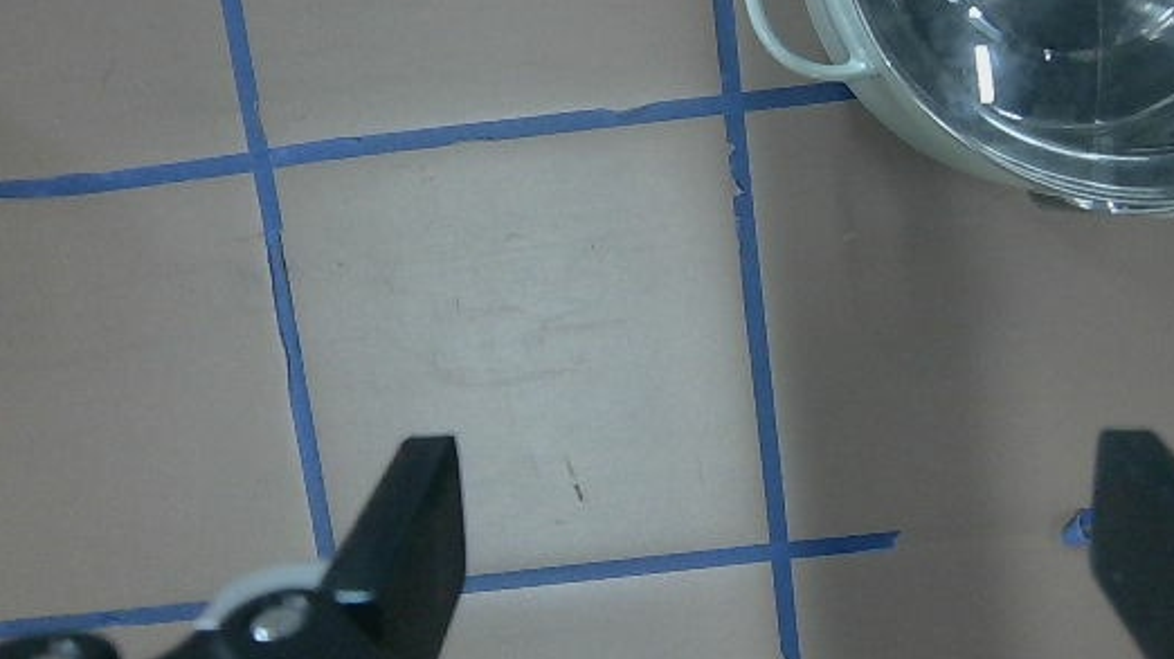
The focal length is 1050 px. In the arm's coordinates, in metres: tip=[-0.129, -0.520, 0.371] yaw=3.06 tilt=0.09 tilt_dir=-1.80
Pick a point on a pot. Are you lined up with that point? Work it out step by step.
Pot: pixel (828, 41)
Going straight down, the gripper lands at: (731, 196)
Gap right in the image: about 0.041 m
Gap up in the image: about 0.074 m
Image right, in the arm's axes = (cos(yaw), sin(yaw)) = (cos(3.06), sin(3.06)) = (-0.997, 0.082)
Image up, in the arm's axes = (-sin(yaw), cos(yaw)) = (-0.082, -0.997)
Move = gap right * image right + gap up * image up = 0.041 * (-0.997, 0.082) + 0.074 * (-0.082, -0.997) = (-0.047, -0.070) m
New position = tip + move = (-0.129, -0.520) + (-0.047, -0.070) = (-0.176, -0.590) m
Length of the move = sqrt((-0.047)^2 + (-0.070)^2) = 0.084 m
Lined up (within 0.02 m)? 0.084 >= 0.02, so no
